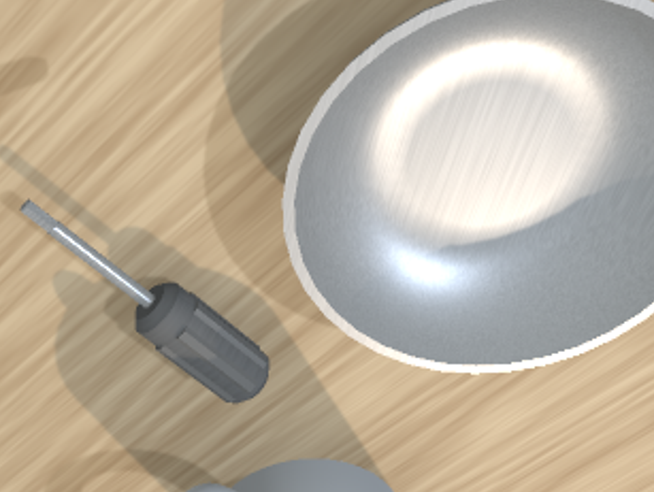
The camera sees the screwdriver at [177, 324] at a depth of 11 inches.
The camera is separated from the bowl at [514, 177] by 11 inches.
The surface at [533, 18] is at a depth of 9 inches.
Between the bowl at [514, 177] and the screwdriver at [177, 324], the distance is 4 inches.
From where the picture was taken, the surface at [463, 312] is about 11 inches away.
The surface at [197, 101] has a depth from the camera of 10 inches.
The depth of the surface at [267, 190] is 11 inches.
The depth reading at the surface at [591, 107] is 10 inches.
